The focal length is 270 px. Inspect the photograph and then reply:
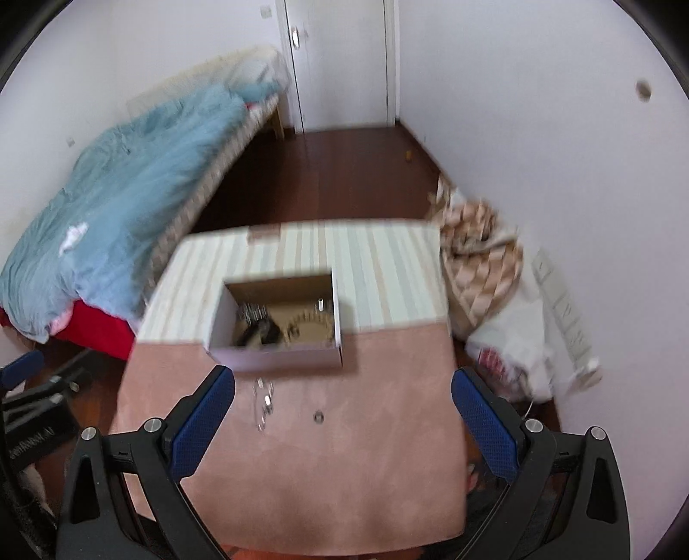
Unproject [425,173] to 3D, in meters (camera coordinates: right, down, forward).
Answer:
(0.531, -0.765, 1.530)

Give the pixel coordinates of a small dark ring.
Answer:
[318,417]

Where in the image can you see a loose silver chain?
(264, 402)

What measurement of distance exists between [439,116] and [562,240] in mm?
1115

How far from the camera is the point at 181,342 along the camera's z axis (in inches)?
15.91

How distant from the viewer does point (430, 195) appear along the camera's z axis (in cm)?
138.1

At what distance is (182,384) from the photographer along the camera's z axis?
1.171 ft

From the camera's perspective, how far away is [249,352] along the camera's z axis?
0.316 metres

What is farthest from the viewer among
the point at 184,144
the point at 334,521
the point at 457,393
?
the point at 184,144

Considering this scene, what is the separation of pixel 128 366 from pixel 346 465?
43.0 cm

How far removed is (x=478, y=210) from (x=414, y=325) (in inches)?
24.38

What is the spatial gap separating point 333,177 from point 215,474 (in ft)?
5.251

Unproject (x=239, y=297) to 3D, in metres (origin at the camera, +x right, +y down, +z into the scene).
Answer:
(-0.171, 0.007, 0.416)

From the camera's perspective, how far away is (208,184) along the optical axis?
79.7cm

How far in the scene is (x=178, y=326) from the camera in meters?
0.424

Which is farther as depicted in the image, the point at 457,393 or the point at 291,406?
the point at 291,406

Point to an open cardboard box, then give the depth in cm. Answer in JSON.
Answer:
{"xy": [275, 359], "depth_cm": 33.9}

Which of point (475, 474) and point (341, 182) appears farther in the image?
point (341, 182)

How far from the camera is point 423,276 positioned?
457 mm

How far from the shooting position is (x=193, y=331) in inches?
16.40
